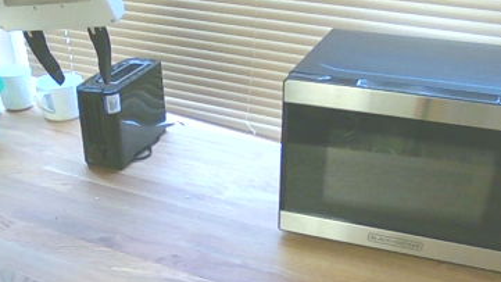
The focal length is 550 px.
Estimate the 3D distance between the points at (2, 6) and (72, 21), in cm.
10.7
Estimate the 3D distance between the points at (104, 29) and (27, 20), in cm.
11.2
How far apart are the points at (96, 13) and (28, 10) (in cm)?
10.6
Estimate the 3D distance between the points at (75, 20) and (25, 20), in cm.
8.0
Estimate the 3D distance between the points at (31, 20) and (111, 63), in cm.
12.6
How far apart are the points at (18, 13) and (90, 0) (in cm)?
12.1
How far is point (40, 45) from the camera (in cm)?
83.7
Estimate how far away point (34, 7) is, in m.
0.788
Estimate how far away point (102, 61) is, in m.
0.835
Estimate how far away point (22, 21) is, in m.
0.807
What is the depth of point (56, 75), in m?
0.870
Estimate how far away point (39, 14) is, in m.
0.793
